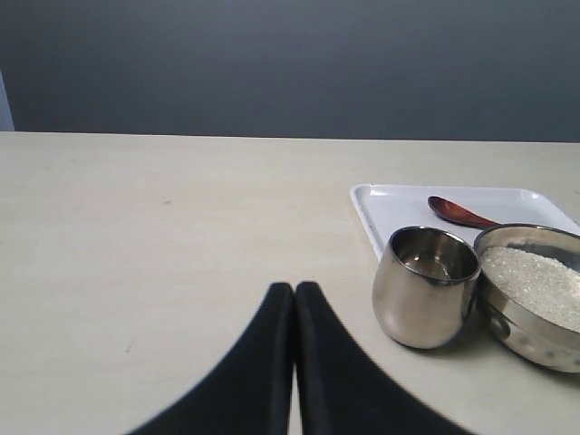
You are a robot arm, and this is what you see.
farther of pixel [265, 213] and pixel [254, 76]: pixel [254, 76]
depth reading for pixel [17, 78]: 0.833 meters
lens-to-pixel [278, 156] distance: 0.669 meters
